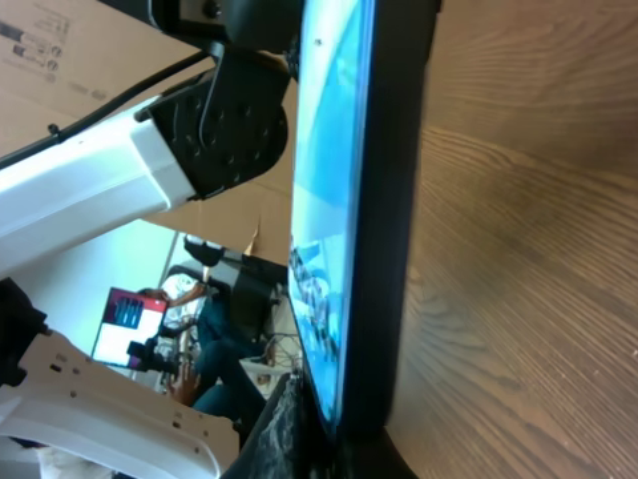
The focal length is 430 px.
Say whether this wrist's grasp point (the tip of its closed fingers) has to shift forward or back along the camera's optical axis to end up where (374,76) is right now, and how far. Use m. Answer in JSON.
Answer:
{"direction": "back", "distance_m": 0.040}

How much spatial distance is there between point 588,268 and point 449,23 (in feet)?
1.507

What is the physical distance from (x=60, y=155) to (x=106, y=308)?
2.762 m

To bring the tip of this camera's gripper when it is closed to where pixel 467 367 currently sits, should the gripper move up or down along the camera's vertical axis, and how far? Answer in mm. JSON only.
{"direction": "down", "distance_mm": 77}

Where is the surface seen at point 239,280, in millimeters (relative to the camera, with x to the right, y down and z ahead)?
(-619, 320, 3423)

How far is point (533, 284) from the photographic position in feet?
1.091

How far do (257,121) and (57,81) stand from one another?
687 mm

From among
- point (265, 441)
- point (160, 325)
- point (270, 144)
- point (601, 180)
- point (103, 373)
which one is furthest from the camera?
point (160, 325)

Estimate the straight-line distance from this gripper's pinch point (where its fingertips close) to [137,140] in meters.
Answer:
0.186

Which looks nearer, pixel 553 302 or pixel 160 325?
pixel 553 302

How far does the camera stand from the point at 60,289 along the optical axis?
11.163ft

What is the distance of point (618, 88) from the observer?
313mm

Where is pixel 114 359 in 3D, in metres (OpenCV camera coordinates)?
(-1.216, 0.720, 2.605)

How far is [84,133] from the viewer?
0.774 feet

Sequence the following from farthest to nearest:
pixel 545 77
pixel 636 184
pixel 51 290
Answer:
1. pixel 51 290
2. pixel 545 77
3. pixel 636 184

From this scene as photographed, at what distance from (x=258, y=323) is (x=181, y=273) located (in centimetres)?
76.6

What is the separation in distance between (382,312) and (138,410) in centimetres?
34.4

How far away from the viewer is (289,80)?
8.64 inches

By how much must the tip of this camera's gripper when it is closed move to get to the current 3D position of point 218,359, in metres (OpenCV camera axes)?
(-0.519, 0.587, 2.149)

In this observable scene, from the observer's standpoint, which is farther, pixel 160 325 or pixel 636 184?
pixel 160 325

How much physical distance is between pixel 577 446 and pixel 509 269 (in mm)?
143

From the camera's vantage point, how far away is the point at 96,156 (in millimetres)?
233

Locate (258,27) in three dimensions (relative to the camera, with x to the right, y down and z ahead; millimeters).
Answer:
(-20, -69, 141)

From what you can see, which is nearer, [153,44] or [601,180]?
[601,180]

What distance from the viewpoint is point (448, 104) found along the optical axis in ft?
1.779

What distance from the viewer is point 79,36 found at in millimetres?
729

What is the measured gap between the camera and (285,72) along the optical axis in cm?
21.7
